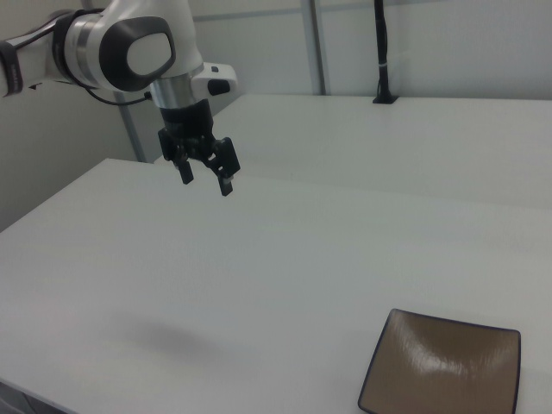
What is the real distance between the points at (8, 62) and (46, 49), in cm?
6.0
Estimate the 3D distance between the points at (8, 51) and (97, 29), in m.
0.113
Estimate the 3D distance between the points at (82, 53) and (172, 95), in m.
0.139
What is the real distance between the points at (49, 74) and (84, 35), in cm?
8.9
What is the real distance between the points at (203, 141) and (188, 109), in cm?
5.6
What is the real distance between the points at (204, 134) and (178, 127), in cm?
4.3
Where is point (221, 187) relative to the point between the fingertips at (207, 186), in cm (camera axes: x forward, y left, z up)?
-4.3, -2.8, -0.3
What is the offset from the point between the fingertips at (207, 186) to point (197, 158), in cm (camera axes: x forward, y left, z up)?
-4.9, 1.0, 4.5
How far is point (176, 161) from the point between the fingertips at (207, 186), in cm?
6.7
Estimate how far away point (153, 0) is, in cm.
68.0
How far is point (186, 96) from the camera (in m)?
0.763
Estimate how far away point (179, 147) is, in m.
0.851
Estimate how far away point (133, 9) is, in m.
0.665
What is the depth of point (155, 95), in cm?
77.0
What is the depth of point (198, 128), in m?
0.803
